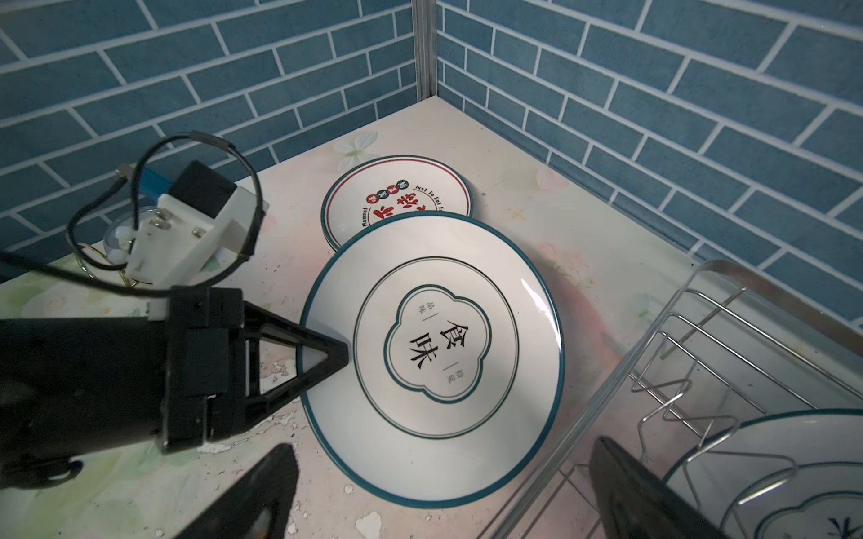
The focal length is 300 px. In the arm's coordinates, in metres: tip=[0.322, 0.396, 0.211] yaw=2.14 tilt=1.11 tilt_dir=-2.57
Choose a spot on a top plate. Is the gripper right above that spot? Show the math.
Top plate: at (397, 184)
Spot straight below the gripper: (437, 493)
Gap right in the picture ≈ -0.057 m
Gap up in the picture ≈ 0.366 m
Picture right, in the arm's axes = (cos(yaw), sin(yaw)) = (cos(2.14), sin(2.14)) = (-0.539, 0.842)
Picture up, in the arm's axes = (-sin(yaw), cos(yaw)) = (-0.842, -0.539)
Move = gap right * picture right + gap up * picture up = -0.057 * (-0.539, 0.842) + 0.366 * (-0.842, -0.539) = (-0.277, -0.245) m
Target = tip + move = (0.322, 0.396) + (-0.277, -0.245) = (0.045, 0.151) m
Length of the move = sqrt((-0.277)^2 + (-0.245)^2) = 0.370 m
Lined up (within 0.02 m)? 0.370 >= 0.02, so no
